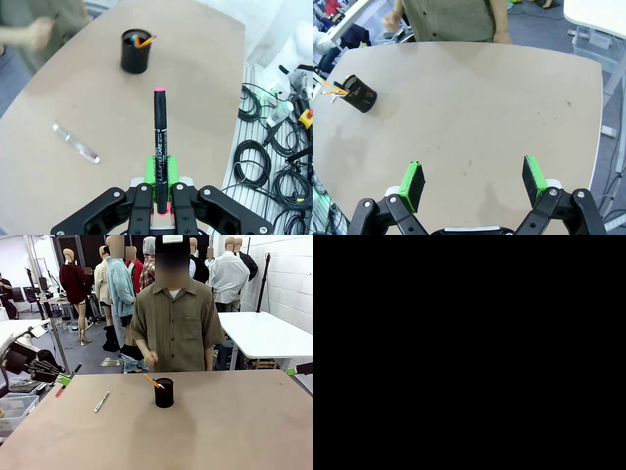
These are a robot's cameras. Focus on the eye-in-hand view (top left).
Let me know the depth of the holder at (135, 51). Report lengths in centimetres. 40.3cm.
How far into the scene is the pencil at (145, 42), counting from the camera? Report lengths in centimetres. 39.5cm.
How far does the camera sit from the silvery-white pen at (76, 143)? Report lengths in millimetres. 363mm.
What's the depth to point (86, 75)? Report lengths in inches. 18.0in.
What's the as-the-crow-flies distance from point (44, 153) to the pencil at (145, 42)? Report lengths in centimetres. 35.1cm.
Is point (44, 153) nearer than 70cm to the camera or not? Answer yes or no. Yes.
